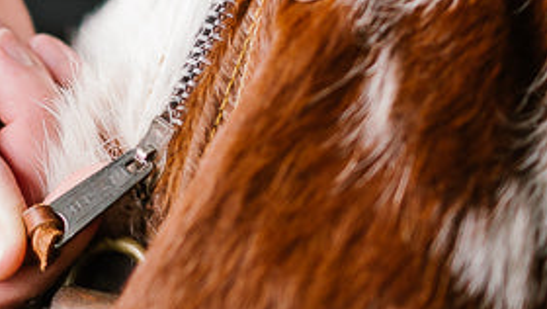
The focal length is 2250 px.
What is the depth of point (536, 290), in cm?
51.6
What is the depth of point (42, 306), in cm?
57.8
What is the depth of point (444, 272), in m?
0.505
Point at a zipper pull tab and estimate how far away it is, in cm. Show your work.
Position in the image: (94, 194)
Opposite edges: (32, 245), (172, 130)
Size in pixels = √((172 − 32)² + (245 − 130)²) = 181 px
True size ≈ 4.5 cm
Distance = focal length × true size ÷ size in pixels = 2250 × 4.5 ÷ 181 = 55.9 cm
